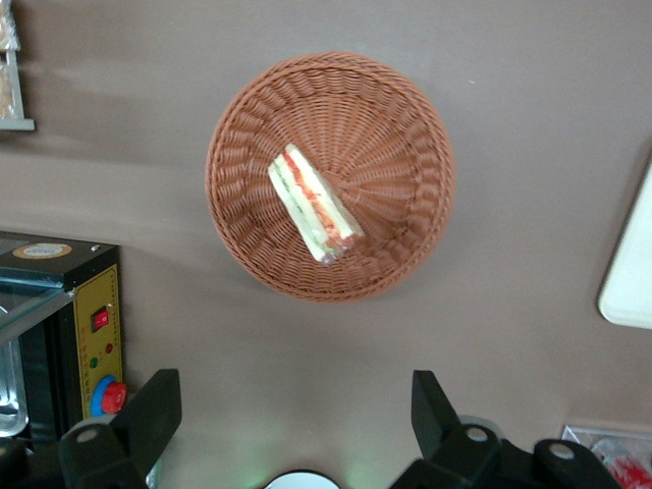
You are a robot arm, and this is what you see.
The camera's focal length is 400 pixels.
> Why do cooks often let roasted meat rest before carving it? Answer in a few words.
So it keeps its juices
> What's the straight distance from the spot at x=631, y=276 over to the sandwich at x=315, y=204, in inches?
roughly 17.6 inches
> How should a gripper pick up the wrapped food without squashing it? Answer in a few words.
Grip it gently by its sides
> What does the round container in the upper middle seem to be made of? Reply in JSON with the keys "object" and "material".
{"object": "round basket", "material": "woven wicker or a wicker-like material"}
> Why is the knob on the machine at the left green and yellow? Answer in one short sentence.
The knob is actually red and blue, not green and yellow.
> Compute the depth difference, the spot at x=631, y=276 minus the black machine at x=62, y=315. [inches]
The spot at x=631, y=276 is 3.7 inches farther back.
